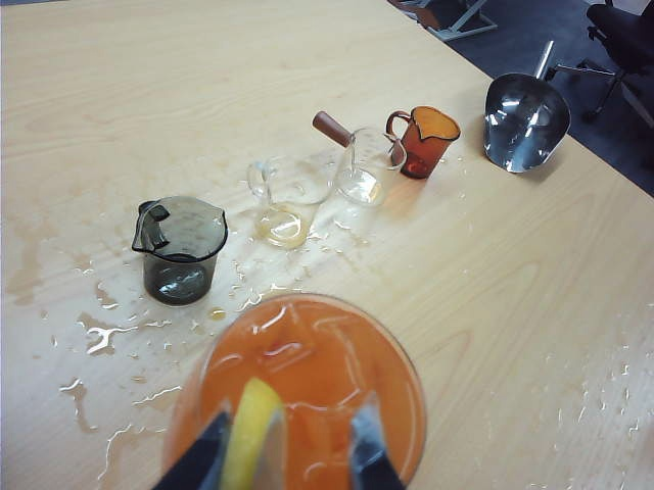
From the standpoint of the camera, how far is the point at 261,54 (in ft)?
1.981

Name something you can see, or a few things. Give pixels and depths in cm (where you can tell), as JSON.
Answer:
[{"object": "shiny metal scoop", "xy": [526, 116], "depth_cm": 66.5}, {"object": "yellow lemon slice", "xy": [250, 434]}]

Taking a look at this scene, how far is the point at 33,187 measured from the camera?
37.6cm

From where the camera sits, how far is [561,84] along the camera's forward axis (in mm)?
2833

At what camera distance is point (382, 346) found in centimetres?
14.6

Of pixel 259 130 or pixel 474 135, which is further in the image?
pixel 474 135

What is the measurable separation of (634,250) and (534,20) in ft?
11.502

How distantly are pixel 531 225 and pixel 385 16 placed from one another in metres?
0.465

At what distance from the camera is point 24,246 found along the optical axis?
0.342 meters

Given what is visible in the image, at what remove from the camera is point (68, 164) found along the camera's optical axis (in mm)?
401

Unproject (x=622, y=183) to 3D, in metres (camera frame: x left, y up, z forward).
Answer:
(-0.423, 0.093, 0.687)

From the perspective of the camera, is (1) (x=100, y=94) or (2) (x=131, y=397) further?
(1) (x=100, y=94)

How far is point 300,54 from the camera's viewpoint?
2.081ft

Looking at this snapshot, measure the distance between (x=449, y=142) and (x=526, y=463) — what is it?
1.029 feet

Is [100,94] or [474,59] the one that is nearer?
[100,94]

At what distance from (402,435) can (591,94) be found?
328.1 cm

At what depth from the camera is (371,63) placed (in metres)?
0.678

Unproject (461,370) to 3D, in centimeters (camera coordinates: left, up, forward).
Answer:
(-10.6, -10.5, 39.3)
